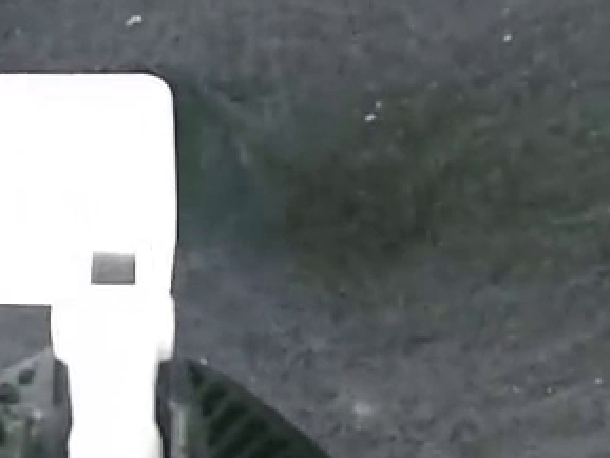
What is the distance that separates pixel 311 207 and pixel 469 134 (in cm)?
2.5

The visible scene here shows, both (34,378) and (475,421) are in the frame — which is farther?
(475,421)

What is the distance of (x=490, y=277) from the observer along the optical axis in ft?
0.516

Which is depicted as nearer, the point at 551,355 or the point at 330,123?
the point at 330,123

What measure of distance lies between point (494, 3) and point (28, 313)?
0.296ft

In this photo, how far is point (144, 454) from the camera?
11.9cm

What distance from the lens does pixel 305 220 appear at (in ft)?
0.491

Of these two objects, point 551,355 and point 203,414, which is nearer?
point 203,414

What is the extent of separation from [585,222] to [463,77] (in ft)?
0.105

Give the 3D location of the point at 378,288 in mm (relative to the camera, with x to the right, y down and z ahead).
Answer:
(12, 10, 159)

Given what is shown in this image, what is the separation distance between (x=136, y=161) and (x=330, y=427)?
7.8 cm

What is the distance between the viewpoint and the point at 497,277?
157 mm

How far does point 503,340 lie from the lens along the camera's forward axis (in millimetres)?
166

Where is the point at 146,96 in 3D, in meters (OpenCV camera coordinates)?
(-0.022, -0.018, 0.130)

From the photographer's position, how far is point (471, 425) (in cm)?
18.0

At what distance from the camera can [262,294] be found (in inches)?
6.29

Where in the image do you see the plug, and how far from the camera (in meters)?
[112,435], 0.119 meters

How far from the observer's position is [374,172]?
0.144 metres

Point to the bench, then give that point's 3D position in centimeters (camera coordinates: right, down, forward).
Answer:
(518, 81), at (2.8, -2.0, 13.6)
